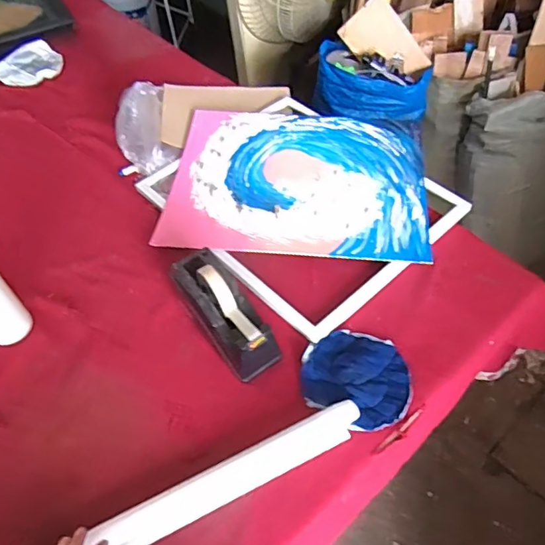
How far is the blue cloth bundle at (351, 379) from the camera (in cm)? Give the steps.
Edge pixels: (300, 380), (411, 381)
Real span ~ 16.5 cm
Span in the image = sqrt((411 - 300)**2 + (381 - 380)**2) = 111 px
Focal length ~ 510 px
Depth = focal length * real span / span in the image = 510 * 16.5 / 111 = 75.8 cm
